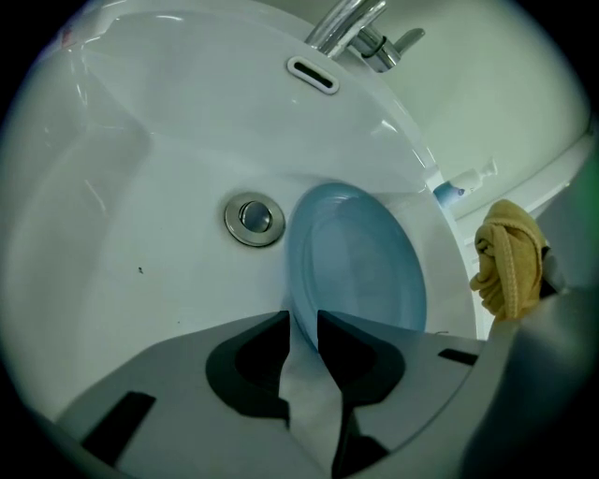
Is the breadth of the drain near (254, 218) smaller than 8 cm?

Yep

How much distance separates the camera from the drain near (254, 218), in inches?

5.4

